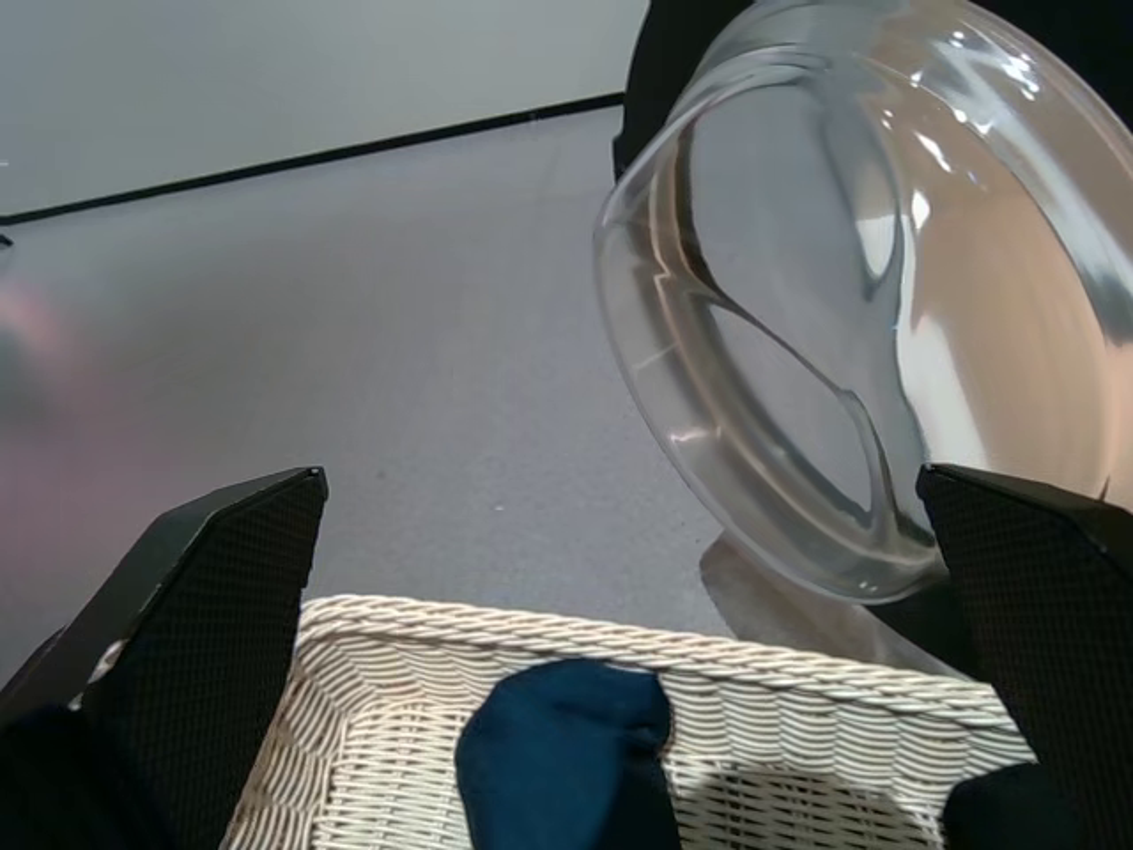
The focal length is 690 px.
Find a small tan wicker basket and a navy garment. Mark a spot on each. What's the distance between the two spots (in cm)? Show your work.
Small tan wicker basket: pixel (801, 751), depth ≈ 30.2 cm
Navy garment: pixel (560, 771), depth ≈ 27.5 cm
Offset across the image ≈ 10.6 cm
Depth offset = 30.2 − 27.5 = 2.7 cm
Straight-line distance = √(offset across the image² + depth offset²) = √(10.6² + 2.7²) = 10.9 cm
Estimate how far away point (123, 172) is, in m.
2.106
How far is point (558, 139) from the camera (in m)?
1.732
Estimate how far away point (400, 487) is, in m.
0.979
